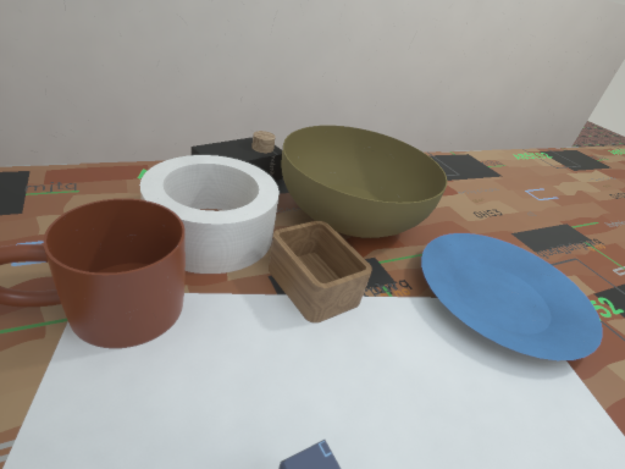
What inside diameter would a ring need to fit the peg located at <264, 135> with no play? About 24 mm
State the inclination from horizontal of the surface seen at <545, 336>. About 25 degrees
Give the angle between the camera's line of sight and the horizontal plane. About 35 degrees
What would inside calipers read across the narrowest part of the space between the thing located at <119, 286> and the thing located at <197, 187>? About 10 mm
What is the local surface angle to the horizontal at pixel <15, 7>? About 90 degrees
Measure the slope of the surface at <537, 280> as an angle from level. About 25 degrees
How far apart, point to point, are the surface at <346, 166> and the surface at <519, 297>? About 228 mm
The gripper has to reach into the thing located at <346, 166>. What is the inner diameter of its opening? About 159 mm
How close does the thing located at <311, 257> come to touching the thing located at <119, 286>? About 68 mm
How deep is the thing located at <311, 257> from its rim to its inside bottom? About 31 mm
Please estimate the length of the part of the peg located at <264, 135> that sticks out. About 15 mm
